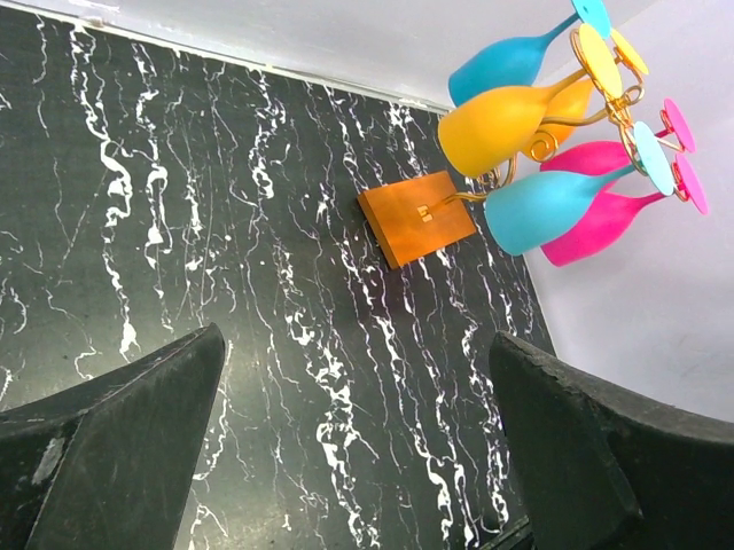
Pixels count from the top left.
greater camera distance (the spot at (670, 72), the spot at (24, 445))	the spot at (670, 72)
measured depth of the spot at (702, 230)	70cm
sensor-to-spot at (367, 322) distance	60cm
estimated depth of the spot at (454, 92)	56cm
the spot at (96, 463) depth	8cm
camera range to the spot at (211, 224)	51cm
